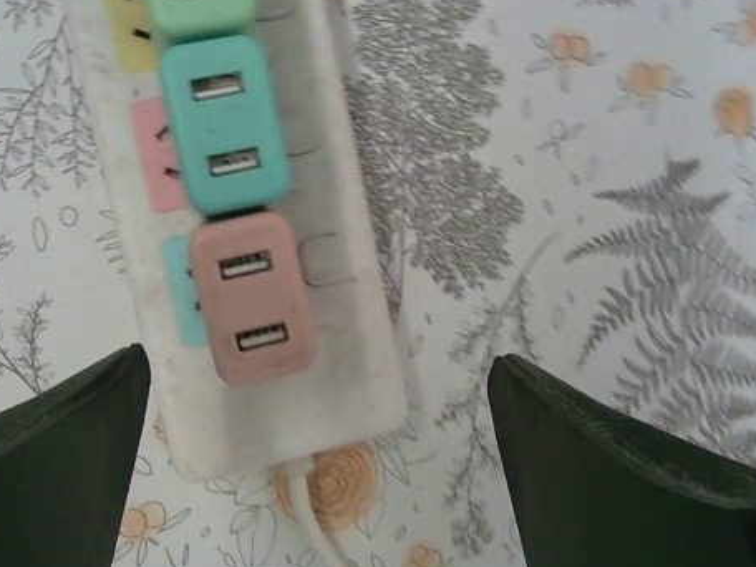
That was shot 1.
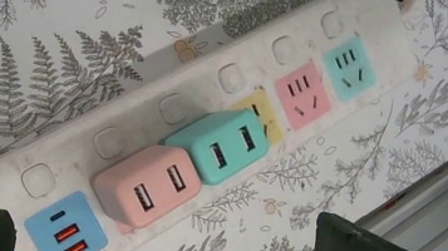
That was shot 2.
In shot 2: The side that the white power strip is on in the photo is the left.
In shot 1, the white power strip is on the left.
